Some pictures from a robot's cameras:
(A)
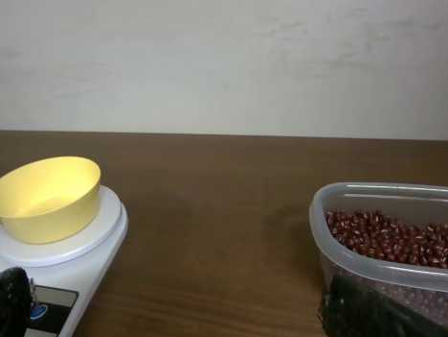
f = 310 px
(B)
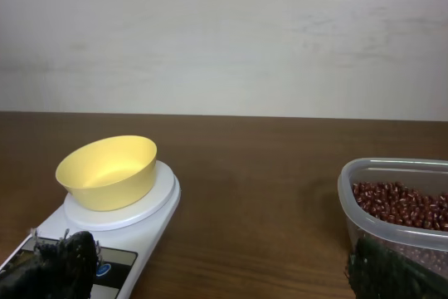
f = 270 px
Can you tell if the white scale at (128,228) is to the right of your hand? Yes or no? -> no
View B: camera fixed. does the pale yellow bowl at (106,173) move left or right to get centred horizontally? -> right
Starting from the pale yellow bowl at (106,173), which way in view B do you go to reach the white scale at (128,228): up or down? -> down
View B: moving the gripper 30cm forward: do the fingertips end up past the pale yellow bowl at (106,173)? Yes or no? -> yes
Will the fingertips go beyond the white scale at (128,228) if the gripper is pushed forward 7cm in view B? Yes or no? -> no
